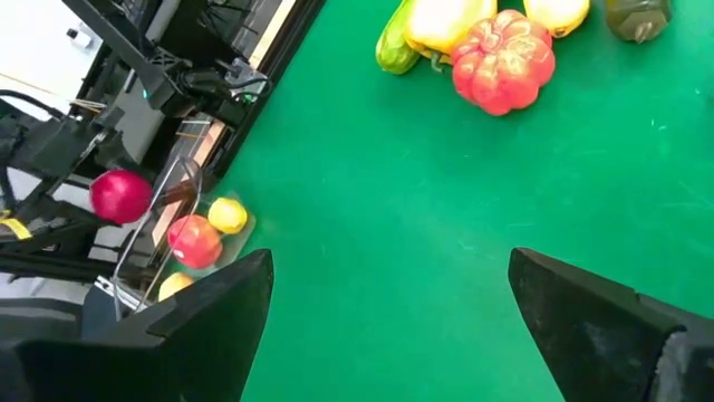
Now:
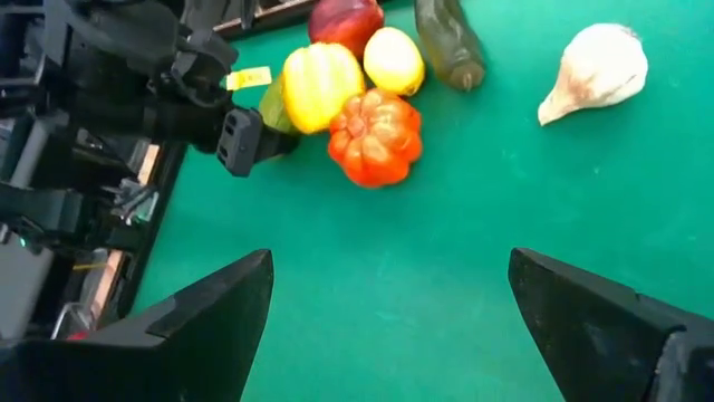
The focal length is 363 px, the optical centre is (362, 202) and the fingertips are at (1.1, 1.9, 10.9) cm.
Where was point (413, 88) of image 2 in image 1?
[564, 31]
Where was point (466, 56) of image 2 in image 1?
[654, 1]
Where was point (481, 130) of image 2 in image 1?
[633, 90]
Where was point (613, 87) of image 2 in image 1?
out of view
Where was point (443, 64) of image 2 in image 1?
[619, 6]
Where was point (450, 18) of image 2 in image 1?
out of view
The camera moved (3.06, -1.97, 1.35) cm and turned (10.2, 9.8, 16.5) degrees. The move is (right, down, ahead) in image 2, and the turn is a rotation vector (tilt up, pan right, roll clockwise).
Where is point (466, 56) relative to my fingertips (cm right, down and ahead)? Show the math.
Same point in image 1: (654, 1)
Lens distortion: small
Corrected for the turn = (654, 1) rotated by (-10.2, -9.8, -16.5) degrees = (499, 40)
Shift in x = 499 - 466 = 33 px
Pixels from centre = 499 - 362 = 137 px
Depth = (focal length × move right - pixels from centre × move ahead) / shift = (363 × 3.06 - 137 × 1.35) / 33 = (1110.78 - 184.95) / 33 = 925.83 / 33 = 28.1 cm
Right of the camera = (x - centre x) × depth / focal length = (466 - 362) × 28.1 / 363 = 8.1 cm
Down from the camera = (y - centre y) × depth / focal length = (56 - 202) × 28.1 / 363 = -11.3 cm
From the fingertips = (right, down, depth) - fingertips = (8.1, -11.3, 28.1) - (1.1, 1.9, 10.9) = (7.0, -13.2, 17.2) cm
Would the fingertips close on that exact spot? no
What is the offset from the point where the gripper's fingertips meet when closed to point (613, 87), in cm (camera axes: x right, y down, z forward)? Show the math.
Same point in image 1: out of view, so can't triangulate
Estimated depth ≈ 21.0 cm
Right of the camera ≈ 14.7 cm
Down from the camera ≈ -6.7 cm
From the fingertips = (right, down, depth) - fingertips = (14.7, -6.7, 21.0) - (1.1, 1.9, 10.9) = (13.6, -8.6, 10.1) cm
Would the fingertips close on that exact spot? no
